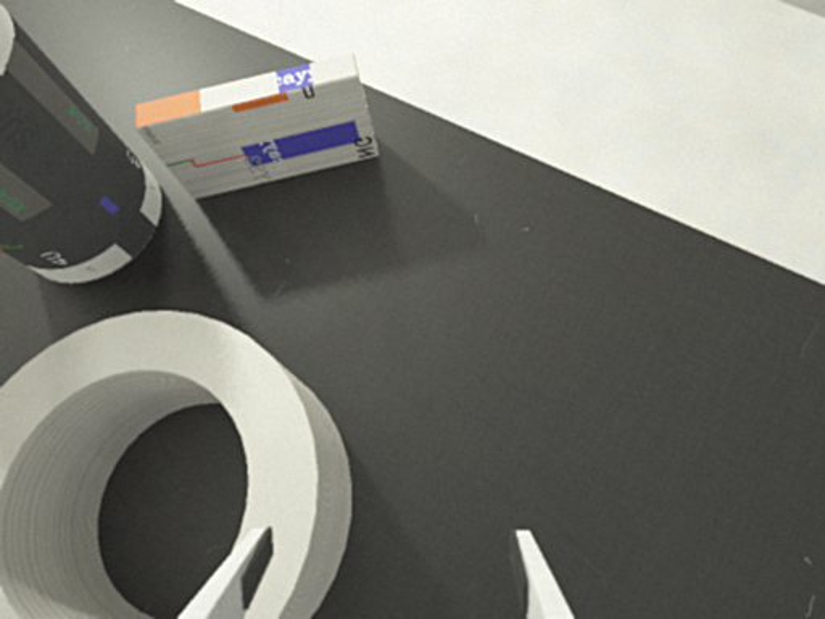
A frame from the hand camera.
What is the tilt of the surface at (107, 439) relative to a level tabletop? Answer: 90°
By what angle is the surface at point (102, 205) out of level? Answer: 90°
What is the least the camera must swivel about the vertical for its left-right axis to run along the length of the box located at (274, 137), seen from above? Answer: 12°
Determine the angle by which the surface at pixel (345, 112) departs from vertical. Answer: 0°
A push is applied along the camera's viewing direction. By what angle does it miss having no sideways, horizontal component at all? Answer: 23°
